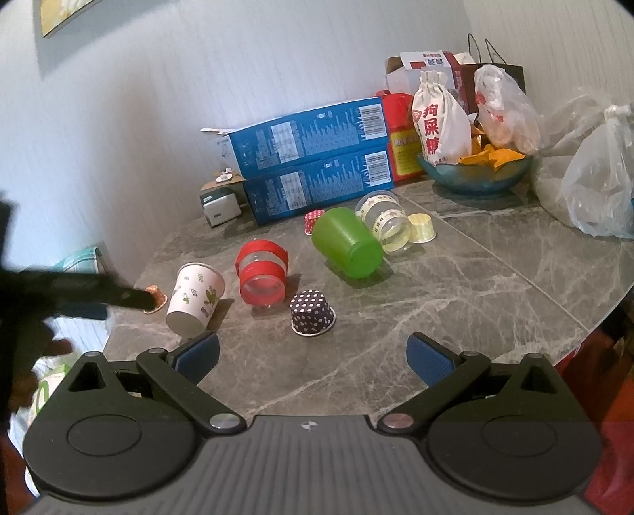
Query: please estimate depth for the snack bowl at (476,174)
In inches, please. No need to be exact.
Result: It's roughly 17 in from the lens.
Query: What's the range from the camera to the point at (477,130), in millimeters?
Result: 486 mm, roughly.
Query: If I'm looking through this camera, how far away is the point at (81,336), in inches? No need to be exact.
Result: The depth is 28 in.
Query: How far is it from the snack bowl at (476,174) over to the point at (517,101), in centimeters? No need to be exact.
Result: That's roughly 16 cm.
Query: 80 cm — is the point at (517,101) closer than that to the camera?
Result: Yes
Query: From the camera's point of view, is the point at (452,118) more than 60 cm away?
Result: No
